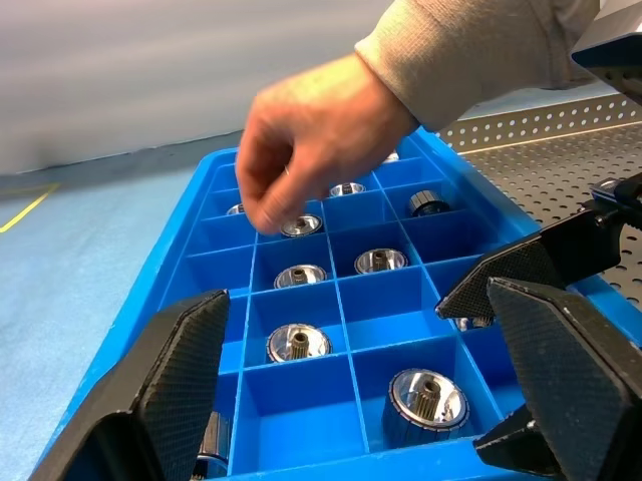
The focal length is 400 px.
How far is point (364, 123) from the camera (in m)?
0.198
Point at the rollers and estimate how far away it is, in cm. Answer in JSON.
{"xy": [423, 396], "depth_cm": 16.7}
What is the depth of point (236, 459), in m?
0.145
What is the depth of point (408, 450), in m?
0.122
